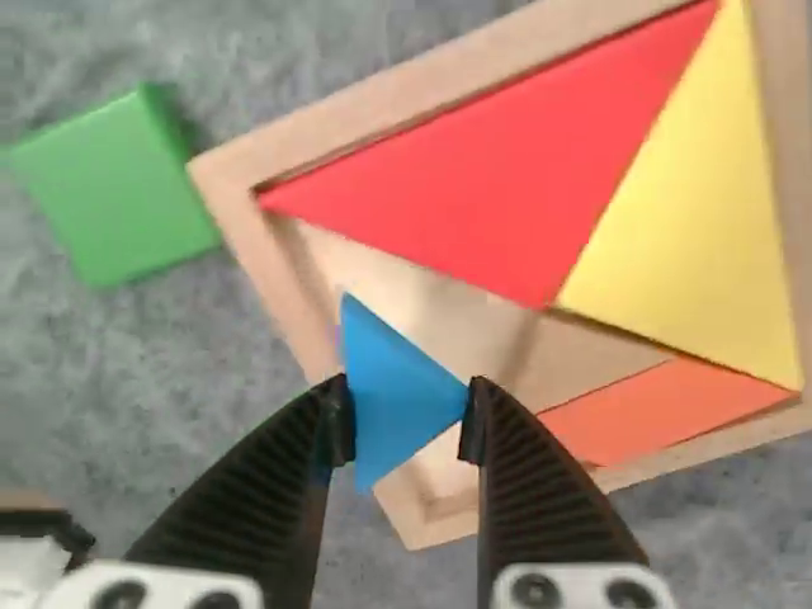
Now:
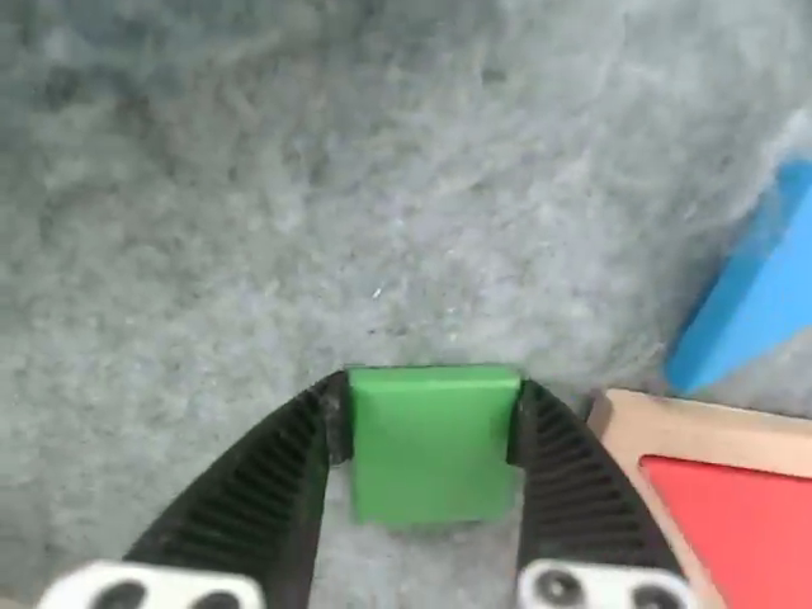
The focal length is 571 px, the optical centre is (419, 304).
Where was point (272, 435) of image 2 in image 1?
on the gripper
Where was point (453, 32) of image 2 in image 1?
out of view
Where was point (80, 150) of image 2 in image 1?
out of view
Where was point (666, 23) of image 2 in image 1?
out of view
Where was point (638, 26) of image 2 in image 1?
out of view
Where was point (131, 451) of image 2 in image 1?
out of view
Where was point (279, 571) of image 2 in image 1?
on the gripper
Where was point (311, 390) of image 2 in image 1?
on the gripper
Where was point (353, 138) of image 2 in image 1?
out of view
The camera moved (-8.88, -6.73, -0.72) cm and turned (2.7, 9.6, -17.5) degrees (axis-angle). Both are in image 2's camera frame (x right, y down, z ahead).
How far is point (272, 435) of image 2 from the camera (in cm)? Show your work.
Same point in image 1: it moves with the camera, so can't triangulate
Depth by eye: about 10.2 cm
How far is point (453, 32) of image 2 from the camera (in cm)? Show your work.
Same point in image 1: out of view, so can't triangulate
Depth by eye: about 9.6 cm
